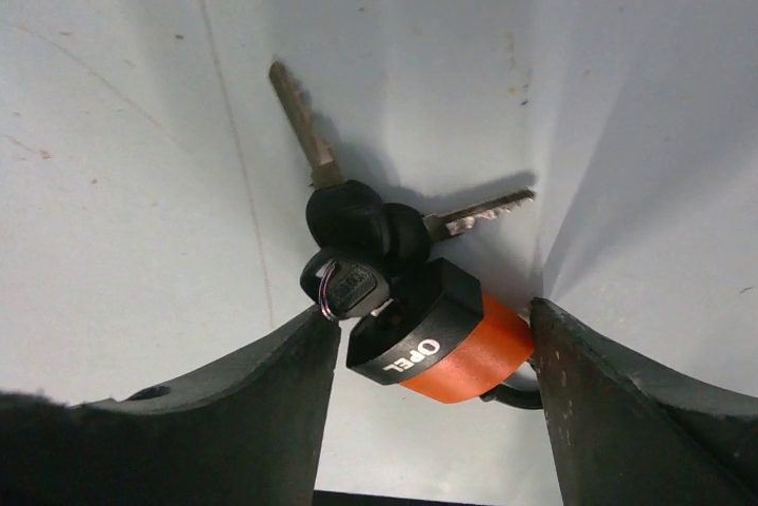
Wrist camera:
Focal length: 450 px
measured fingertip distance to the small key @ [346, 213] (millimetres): 50
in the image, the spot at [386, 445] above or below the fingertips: below
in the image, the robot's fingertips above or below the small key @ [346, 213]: below
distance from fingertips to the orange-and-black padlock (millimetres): 29
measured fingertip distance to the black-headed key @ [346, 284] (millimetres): 41
